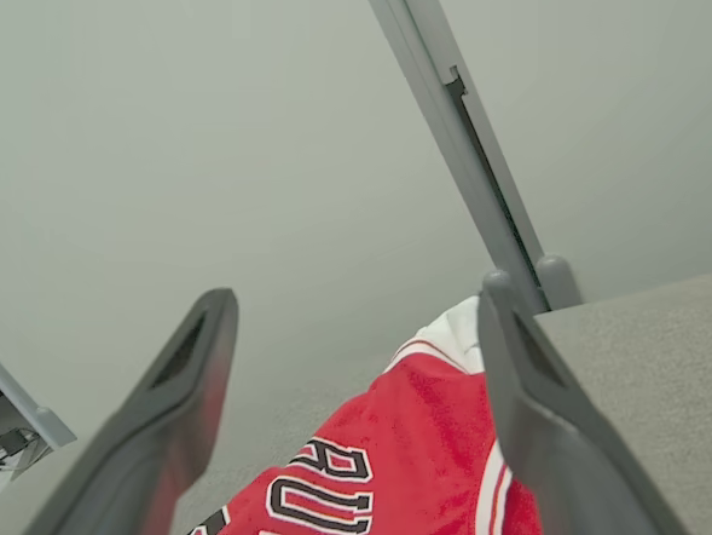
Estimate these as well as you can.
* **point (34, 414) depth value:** 117 centimeters.
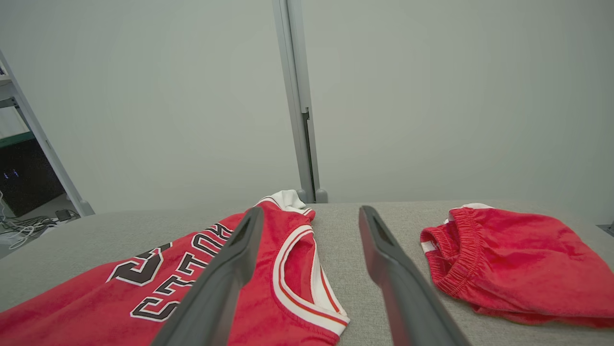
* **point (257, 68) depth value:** 65 centimeters.
